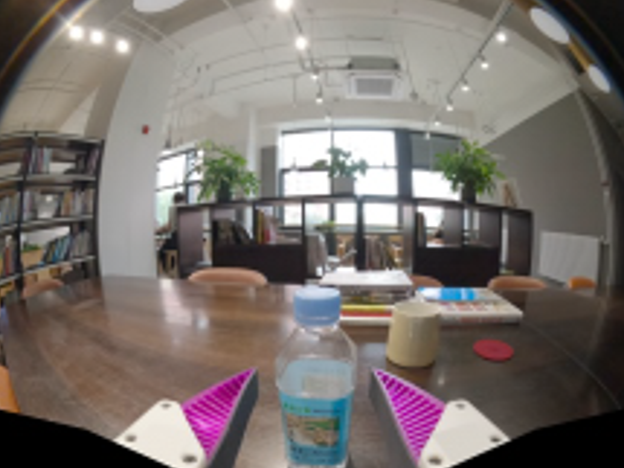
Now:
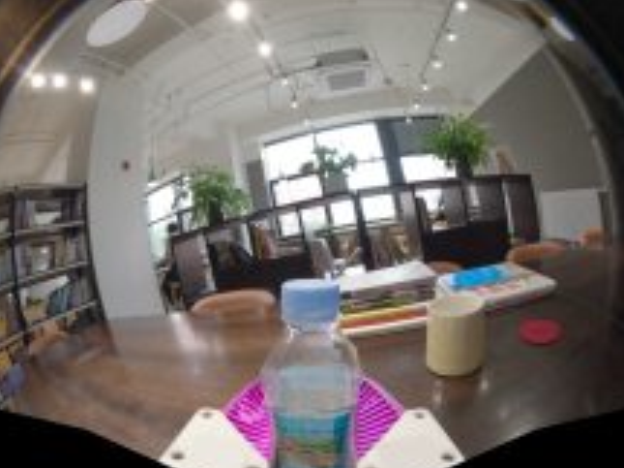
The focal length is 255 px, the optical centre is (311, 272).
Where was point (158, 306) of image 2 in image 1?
[151, 271]
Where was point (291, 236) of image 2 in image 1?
[292, 227]
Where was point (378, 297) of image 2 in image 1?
[357, 294]
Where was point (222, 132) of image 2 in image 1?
[243, 113]
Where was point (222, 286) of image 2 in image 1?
[217, 261]
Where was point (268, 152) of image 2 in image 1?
[285, 141]
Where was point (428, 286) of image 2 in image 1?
[403, 292]
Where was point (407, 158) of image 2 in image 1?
[419, 172]
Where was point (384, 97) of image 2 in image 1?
[408, 109]
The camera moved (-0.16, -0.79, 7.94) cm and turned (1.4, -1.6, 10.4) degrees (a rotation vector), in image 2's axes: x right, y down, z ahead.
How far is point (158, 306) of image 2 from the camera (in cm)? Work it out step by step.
Same point in image 1: (151, 271)
Lens distortion: too large to triangulate
Depth ≈ 286.2 cm
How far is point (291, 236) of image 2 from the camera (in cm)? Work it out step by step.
Same point in image 1: (292, 227)
Lens distortion: small
Corrected for the turn = (292, 227) rotated by (-1.4, 1.6, -10.4) degrees = (292, 237)
Shift in x = 292 - 291 = 1 px, too small to triangulate
Depth ≈ 627.5 cm
